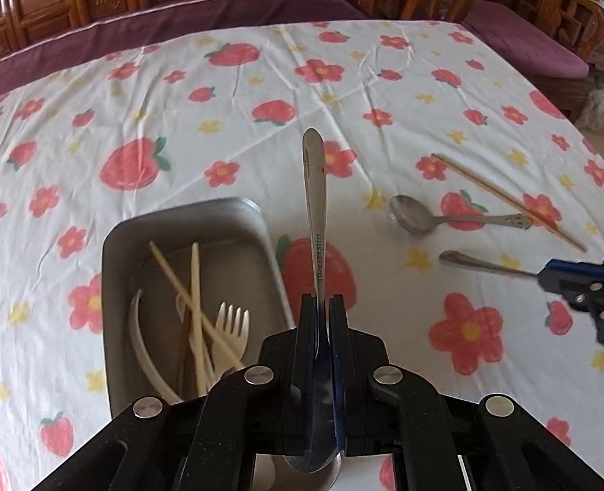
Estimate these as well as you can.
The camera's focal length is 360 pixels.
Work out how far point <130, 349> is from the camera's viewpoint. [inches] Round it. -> 9 in
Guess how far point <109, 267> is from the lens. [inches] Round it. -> 9 in
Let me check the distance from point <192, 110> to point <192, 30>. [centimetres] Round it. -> 55 cm
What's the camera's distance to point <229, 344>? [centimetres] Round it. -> 24 cm
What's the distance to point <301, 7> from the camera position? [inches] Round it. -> 33 in
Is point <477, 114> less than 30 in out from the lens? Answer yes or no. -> Yes
